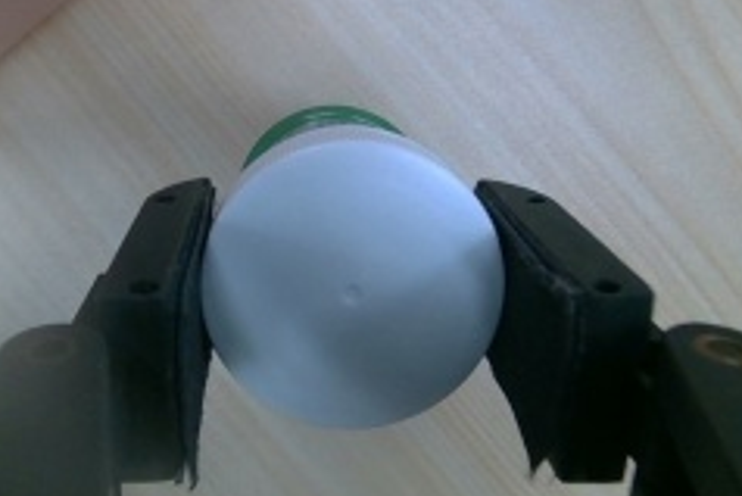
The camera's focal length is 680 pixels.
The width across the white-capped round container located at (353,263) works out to 3.6 cm.
